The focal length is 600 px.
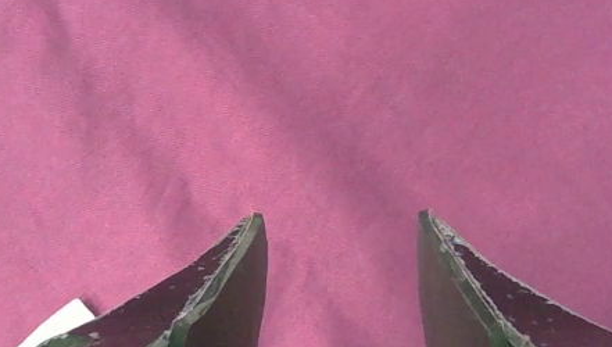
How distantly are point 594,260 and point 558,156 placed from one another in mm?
42

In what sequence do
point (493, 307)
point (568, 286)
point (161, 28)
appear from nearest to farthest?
point (493, 307)
point (568, 286)
point (161, 28)

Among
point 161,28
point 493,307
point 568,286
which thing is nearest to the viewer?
point 493,307

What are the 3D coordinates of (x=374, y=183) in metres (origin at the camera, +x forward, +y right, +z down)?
(0.230, 0.027, 0.004)

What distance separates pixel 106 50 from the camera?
0.242 meters

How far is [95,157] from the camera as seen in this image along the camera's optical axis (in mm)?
236

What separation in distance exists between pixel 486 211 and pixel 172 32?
142mm

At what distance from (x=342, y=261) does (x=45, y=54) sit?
142mm

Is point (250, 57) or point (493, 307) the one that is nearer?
point (493, 307)

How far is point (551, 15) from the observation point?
0.774 ft

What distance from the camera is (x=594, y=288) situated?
220 millimetres

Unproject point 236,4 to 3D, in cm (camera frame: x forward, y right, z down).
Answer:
(24.3, -2.7, -6.8)

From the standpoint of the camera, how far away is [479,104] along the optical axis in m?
0.232

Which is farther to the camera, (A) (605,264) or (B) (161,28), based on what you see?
(B) (161,28)

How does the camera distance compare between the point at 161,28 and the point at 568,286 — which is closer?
the point at 568,286

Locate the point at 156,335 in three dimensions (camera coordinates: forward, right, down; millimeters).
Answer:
(79, -19, 21)

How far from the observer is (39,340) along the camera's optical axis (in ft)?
0.738

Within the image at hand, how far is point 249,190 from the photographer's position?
23.2cm

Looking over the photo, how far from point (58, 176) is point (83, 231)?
0.076 ft

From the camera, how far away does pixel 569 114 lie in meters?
0.230

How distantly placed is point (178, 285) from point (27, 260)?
15.7 centimetres

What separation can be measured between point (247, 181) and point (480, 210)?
90 millimetres

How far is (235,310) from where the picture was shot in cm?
10.3
